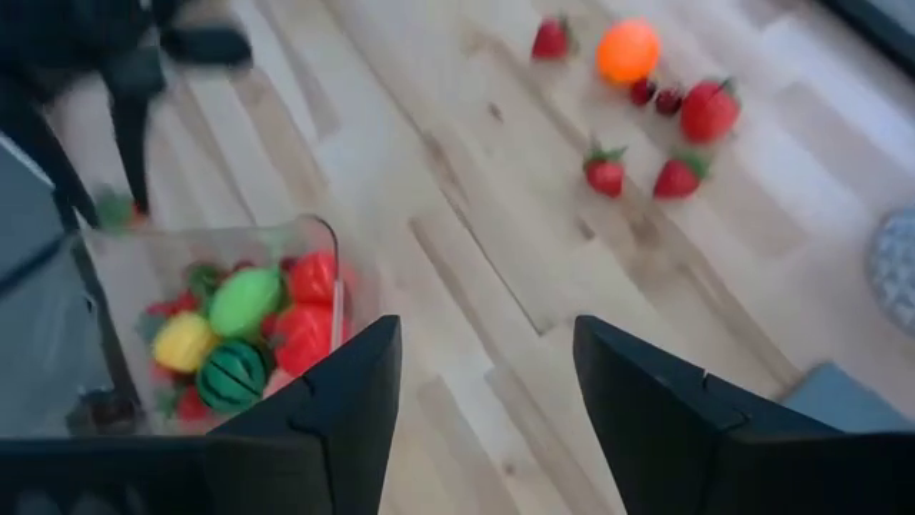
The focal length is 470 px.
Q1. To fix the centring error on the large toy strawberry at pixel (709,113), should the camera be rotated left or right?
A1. right

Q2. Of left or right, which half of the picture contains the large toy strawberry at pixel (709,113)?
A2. right

